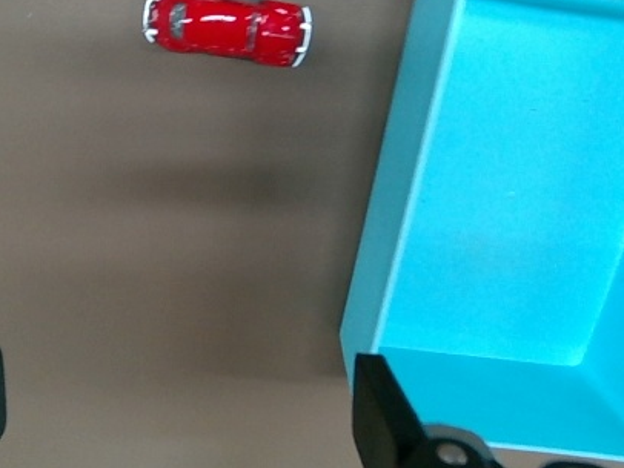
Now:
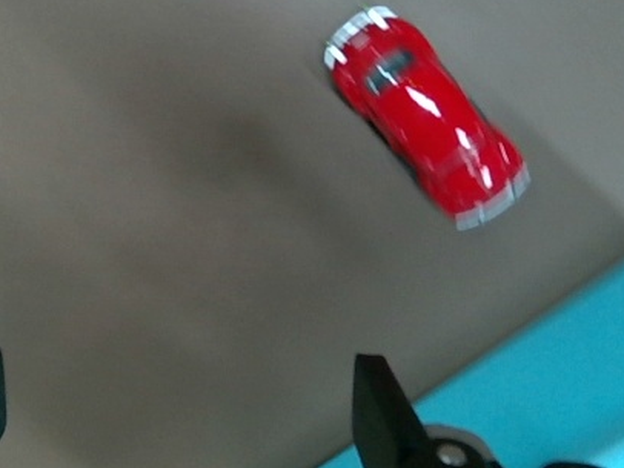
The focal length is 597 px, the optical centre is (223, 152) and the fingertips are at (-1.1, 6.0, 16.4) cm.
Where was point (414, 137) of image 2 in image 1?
[221, 42]
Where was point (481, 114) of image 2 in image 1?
out of view
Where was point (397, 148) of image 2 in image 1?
[218, 53]
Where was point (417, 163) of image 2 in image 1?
[240, 52]
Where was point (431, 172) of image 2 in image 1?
[250, 51]
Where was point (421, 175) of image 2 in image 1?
[247, 57]
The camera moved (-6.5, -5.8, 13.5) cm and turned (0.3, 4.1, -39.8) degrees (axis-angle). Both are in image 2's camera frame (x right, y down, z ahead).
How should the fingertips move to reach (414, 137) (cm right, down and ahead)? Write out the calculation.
Same point in image 1: (221, 42)
Lens distortion: small
Without the rotation = (221, 42) rotated by (-0.3, -4.1, 39.8) degrees = (251, 55)
Parallax in x = 251 - 414 = -163 px
Pixels from centre = 251 - 223 = 28 px
Depth = (focal length · move right - pixels from centre · move ahead) / parallax = (597 · (-6.5) - 28 · 13.5) / (-163) = (-3880.5 - 378) / (-163) = -4258.5 / (-163) = 26.1 cm
Right of the camera = (x - centre x) · depth / focal length = (414 - 223) · 26.1 / 597 = 8.4 cm
Down from the camera = (y - centre y) · depth / focal length = (137 - 152) · 26.1 / 597 = -0.7 cm
From the fingertips = (right, down, depth) - fingertips = (8.4, -0.7, 26.1) - (-1.1, 6.0, 16.4) = (9.5, -6.7, 9.7) cm
Between the fingers? no
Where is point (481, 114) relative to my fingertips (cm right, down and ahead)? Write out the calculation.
Same point in image 1: out of view, so can't triangulate
Depth ≈ 27.6 cm
Right of the camera = (x - centre x) · depth / focal length = (481 - 223) · 27.6 / 597 = 11.9 cm
Down from the camera = (y - centre y) · depth / focal length = (114 - 152) · 27.6 / 597 = -1.8 cm
From the fingertips = (right, down, depth) - fingertips = (11.9, -1.8, 27.6) - (-1.1, 6.0, 16.4) = (13.0, -7.8, 11.2) cm
Between the fingers? no
